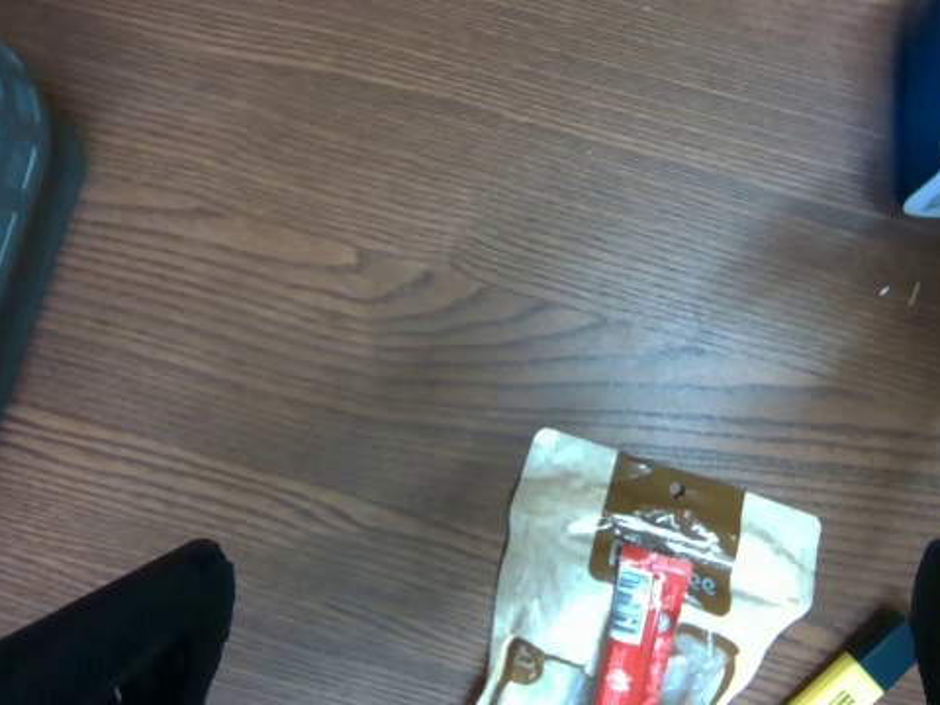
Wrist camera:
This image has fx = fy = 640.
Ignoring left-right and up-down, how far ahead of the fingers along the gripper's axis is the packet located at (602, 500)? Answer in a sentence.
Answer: The approach depth from the fingertips to the packet located at (602, 500) is about 7.1in.
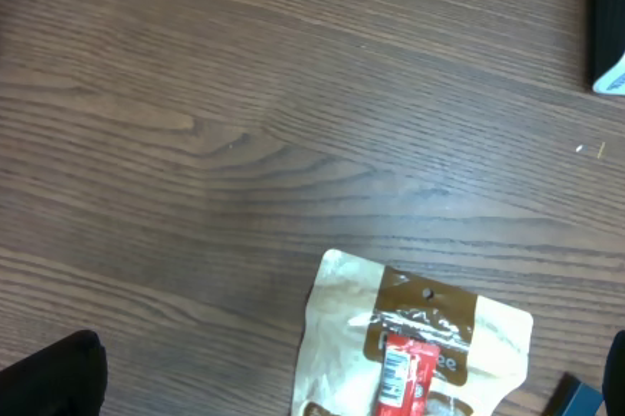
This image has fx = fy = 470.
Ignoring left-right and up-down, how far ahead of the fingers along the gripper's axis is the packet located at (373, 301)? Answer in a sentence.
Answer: The approach depth from the fingertips to the packet located at (373, 301) is about 7.4in.
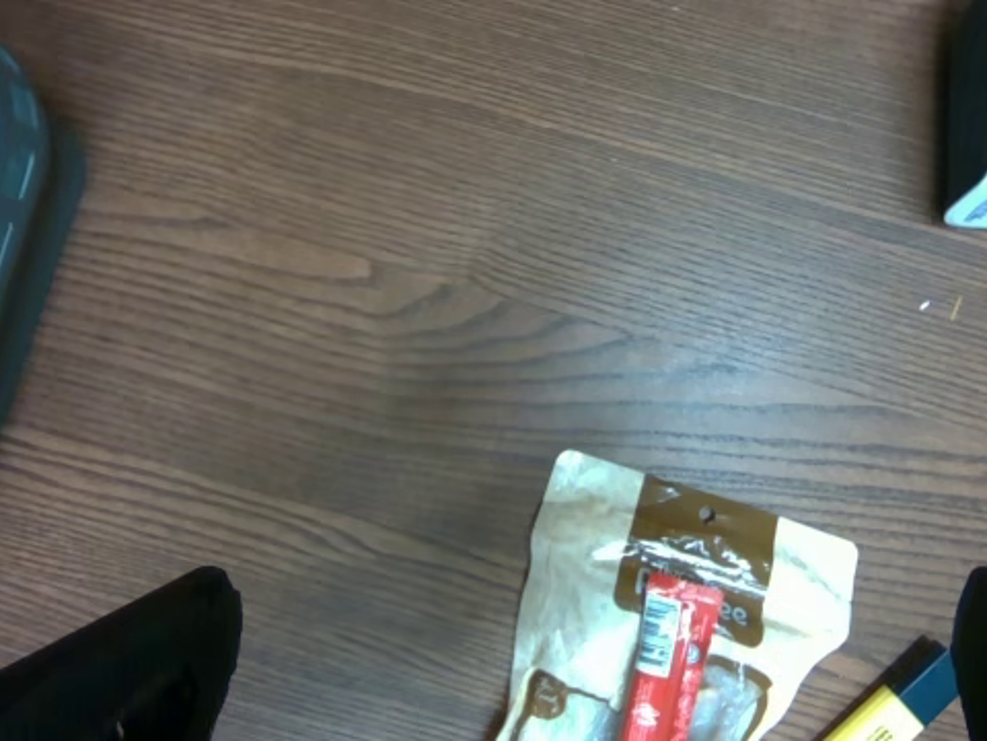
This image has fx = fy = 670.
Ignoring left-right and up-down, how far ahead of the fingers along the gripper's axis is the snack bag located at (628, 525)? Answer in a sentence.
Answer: The approach depth from the fingertips to the snack bag located at (628, 525) is about 7.1in.
